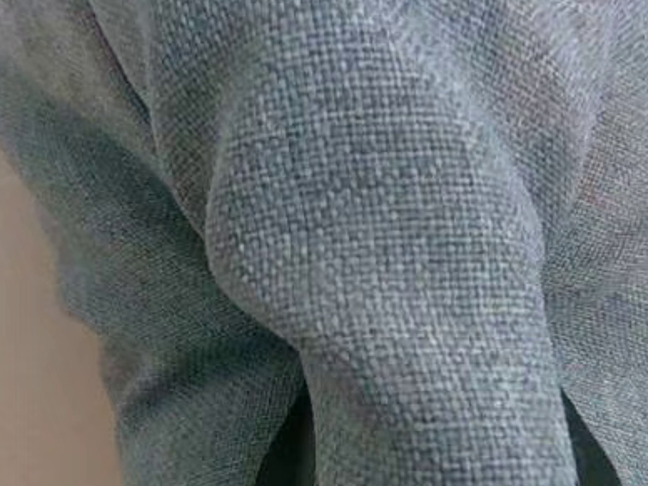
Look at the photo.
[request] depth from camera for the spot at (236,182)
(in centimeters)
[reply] 6.7 cm.
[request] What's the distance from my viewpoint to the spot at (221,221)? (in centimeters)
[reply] 6.7 cm.
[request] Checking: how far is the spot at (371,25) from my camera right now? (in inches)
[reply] 2.6 in.
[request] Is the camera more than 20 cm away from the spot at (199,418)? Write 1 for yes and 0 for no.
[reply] 0
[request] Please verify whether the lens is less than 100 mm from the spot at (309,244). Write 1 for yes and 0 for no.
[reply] 1
